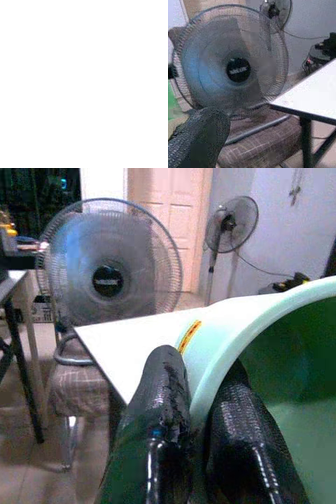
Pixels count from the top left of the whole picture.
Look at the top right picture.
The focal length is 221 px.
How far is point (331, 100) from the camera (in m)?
0.505
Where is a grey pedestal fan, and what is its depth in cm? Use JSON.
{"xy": [231, 63], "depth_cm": 77.5}
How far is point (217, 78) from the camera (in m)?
0.773
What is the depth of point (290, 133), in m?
0.887
